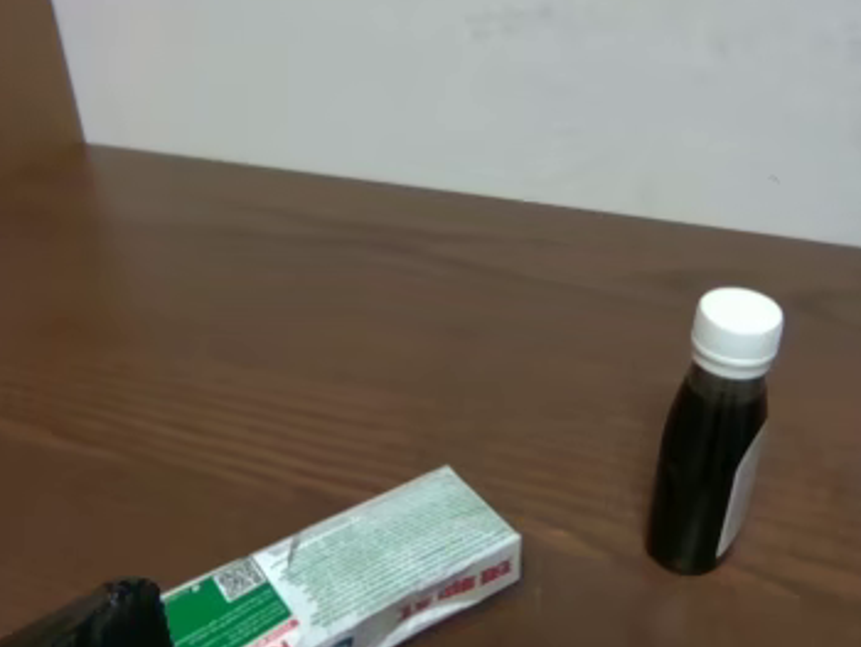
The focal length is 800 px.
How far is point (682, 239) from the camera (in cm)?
59.1
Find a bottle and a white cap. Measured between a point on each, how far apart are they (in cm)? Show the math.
Bottle: at (712, 439), depth ≈ 28.7 cm
White cap: at (739, 313), depth ≈ 27.3 cm
Difference across the image ≈ 4.5 cm
Depth difference = 28.7 − 27.3 = 1.4 cm
Distance = √(difference across the image² + depth difference²) = √(4.5² + 1.4²) = 4.7 cm
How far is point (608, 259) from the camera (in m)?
0.56
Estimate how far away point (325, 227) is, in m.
0.58
